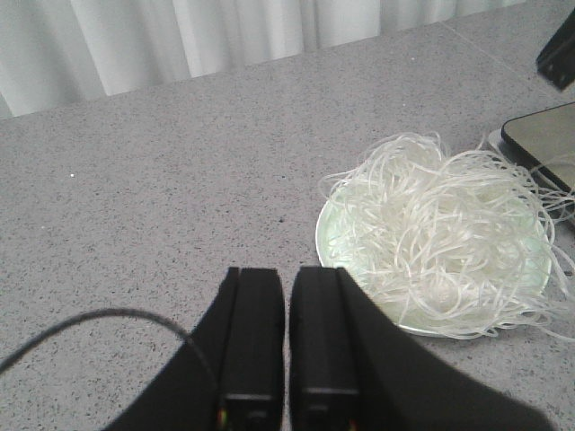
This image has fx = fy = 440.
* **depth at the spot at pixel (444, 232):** 30cm
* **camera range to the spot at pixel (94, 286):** 39cm
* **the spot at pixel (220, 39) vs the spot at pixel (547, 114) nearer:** the spot at pixel (547, 114)
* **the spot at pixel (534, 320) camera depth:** 32cm
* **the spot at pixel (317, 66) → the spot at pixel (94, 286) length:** 43cm
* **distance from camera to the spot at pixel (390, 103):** 55cm
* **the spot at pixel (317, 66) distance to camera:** 65cm
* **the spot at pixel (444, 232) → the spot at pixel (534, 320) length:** 10cm
